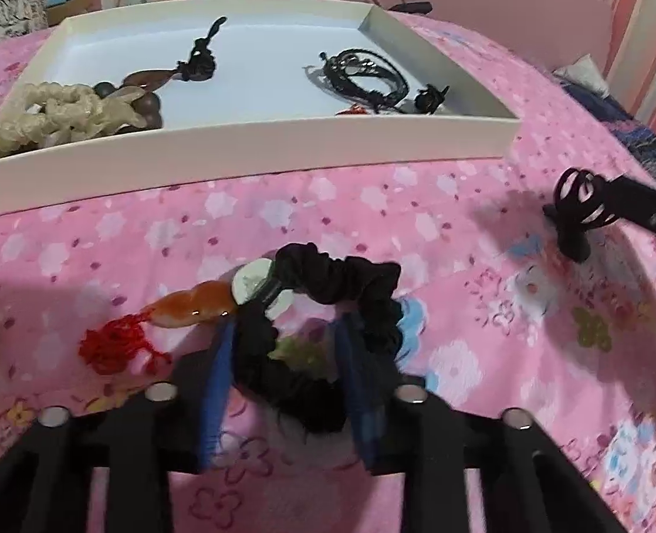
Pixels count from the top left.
**Question:** Which has more distance from the camera: the spot at [337, 216] or the black fabric scrunchie seen at [332, 286]?
**Answer:** The spot at [337, 216].

**Question:** Which has more distance from the camera: the spot at [290, 319] or the spot at [378, 479]?
**Answer:** The spot at [290, 319].

**Question:** Which has more distance from the camera: the spot at [189, 271] or the spot at [323, 492]?
**Answer:** The spot at [189, 271].

**Question:** Which has more distance from the camera: the spot at [393, 17] or the spot at [195, 149]?
**Answer:** The spot at [393, 17].

**Question:** For this image, determine the depth of the beige scrunchie seen at [63, 121]. Roughly is fine. Say it as you would aloud.
**Answer:** One hundred twenty-four millimetres.

